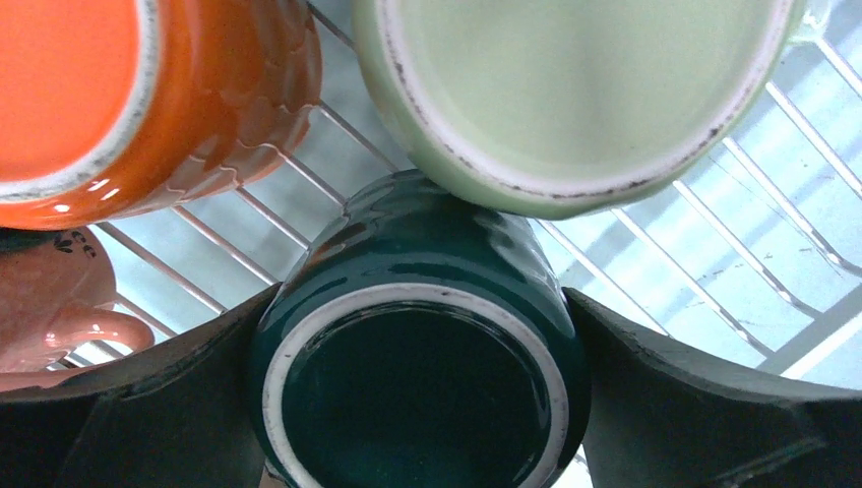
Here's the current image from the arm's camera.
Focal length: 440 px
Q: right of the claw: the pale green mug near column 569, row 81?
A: Yep.
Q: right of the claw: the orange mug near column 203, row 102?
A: Nope.
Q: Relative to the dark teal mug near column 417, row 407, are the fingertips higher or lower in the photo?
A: Higher.
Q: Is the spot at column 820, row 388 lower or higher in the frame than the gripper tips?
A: Lower.
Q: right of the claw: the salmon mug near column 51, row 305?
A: Nope.
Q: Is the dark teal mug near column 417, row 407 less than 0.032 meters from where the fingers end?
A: Nope.
